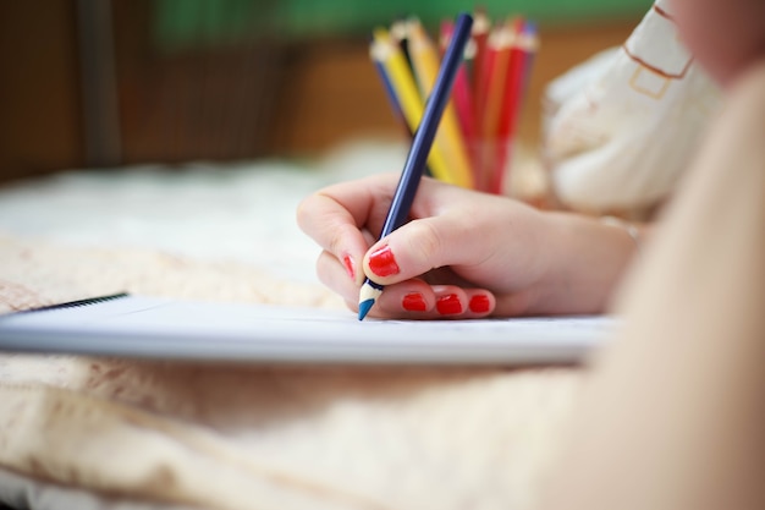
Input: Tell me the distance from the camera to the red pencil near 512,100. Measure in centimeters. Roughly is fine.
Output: About 78 centimeters
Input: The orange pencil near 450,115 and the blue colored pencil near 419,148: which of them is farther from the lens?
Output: The orange pencil
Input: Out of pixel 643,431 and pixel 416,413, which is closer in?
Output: Pixel 643,431
